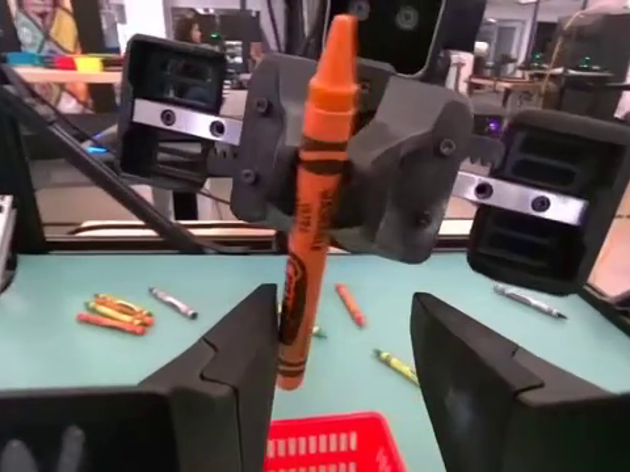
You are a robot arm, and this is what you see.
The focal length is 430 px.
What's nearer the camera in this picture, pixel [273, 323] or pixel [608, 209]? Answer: pixel [273, 323]
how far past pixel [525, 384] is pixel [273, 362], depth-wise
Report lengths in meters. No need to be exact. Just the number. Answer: 0.03
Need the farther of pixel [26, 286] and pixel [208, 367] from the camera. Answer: pixel [26, 286]
